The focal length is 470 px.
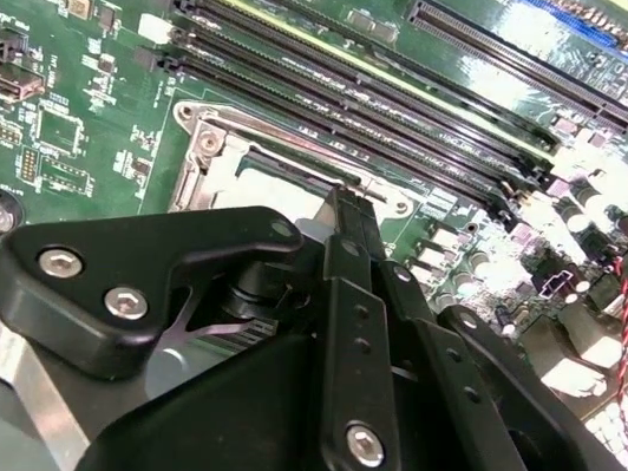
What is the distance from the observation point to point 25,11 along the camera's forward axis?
0.161 metres

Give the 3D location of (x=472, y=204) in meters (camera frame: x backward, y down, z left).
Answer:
(-0.193, -0.012, -0.065)

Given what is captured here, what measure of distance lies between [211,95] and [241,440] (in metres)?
0.140

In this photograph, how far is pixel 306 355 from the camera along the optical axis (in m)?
0.085

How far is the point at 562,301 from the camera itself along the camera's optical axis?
21.9cm

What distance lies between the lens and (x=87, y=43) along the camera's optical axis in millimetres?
166

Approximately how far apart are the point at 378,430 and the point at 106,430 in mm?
37

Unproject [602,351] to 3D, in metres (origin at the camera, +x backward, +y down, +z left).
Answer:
(-0.197, 0.049, -0.122)

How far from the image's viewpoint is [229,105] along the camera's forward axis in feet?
0.575

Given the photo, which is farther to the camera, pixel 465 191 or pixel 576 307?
pixel 576 307

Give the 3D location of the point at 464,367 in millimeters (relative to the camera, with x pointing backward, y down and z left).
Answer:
(-91, 26, -29)

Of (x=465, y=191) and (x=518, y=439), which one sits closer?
(x=518, y=439)

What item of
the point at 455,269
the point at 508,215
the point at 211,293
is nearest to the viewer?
the point at 211,293

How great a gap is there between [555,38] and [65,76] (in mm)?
175

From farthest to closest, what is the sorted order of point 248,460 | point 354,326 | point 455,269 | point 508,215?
point 455,269
point 508,215
point 354,326
point 248,460

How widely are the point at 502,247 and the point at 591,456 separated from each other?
0.125 metres

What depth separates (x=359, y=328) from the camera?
8.8 centimetres

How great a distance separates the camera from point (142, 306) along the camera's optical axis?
0.073 metres

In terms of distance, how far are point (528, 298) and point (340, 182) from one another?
109mm

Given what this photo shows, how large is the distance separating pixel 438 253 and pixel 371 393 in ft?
0.445

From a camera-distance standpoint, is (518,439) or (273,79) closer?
(518,439)

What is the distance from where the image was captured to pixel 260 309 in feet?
0.361

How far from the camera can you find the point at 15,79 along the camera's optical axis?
16.4cm
